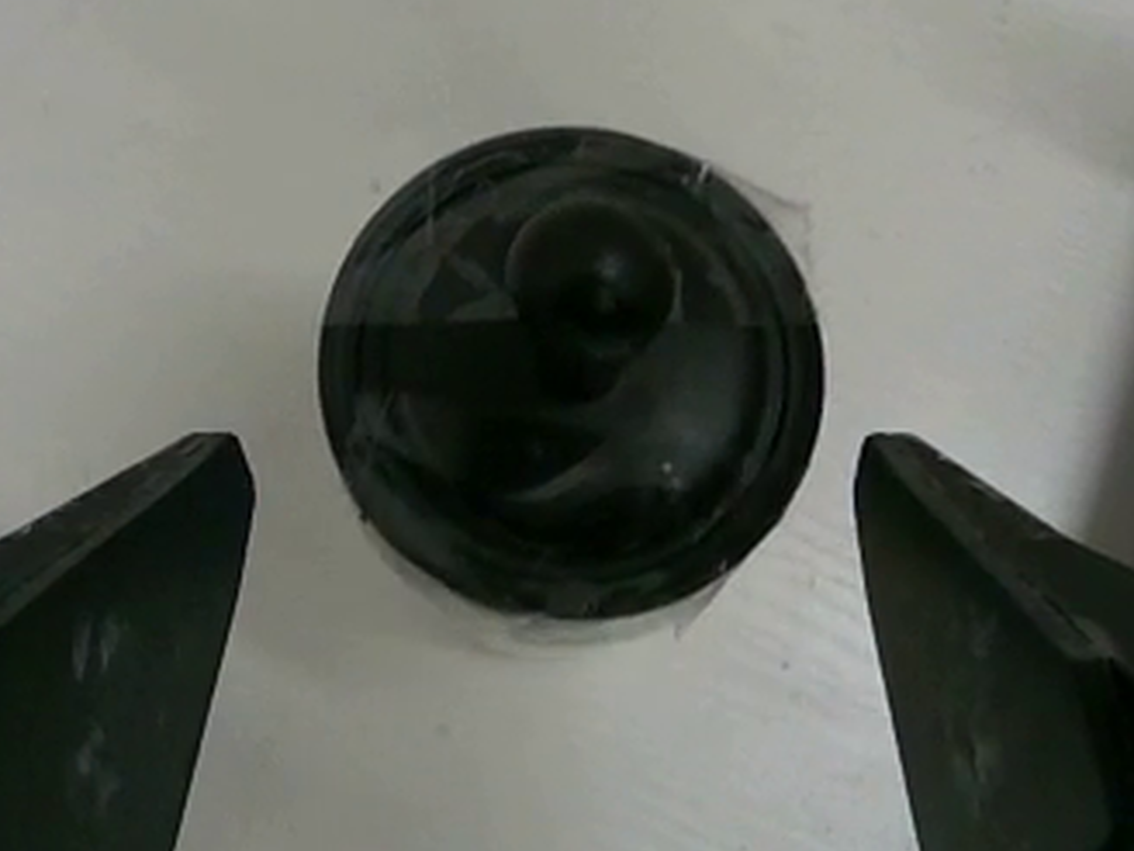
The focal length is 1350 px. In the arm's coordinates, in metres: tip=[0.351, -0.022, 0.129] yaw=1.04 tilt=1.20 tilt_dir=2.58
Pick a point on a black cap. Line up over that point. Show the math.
Black cap: at (572, 347)
Where the gripper would land: (542, 484)
Error right in the image ≈ 0.001 m
Error up in the image ≈ 0.008 m
Image right, in the arm's axes = (cos(yaw), sin(yaw)) = (cos(1.04), sin(1.04)) = (0.506, 0.862)
Image up, in the arm's axes = (-sin(yaw), cos(yaw)) = (-0.862, 0.506)
Move = error right × image right + error up × image up = 0.001 × (0.506, 0.862) + 0.008 × (-0.862, 0.506) = (-0.006, 0.005) m
Target = tip + move = (0.351, -0.022) + (-0.006, 0.005) = (0.345, -0.017) m
Distance to move = √((-0.006)² + 0.005²) = 0.008 m
Lined up before the move (within 0.02 m)? 0.008 < 0.02, so yes
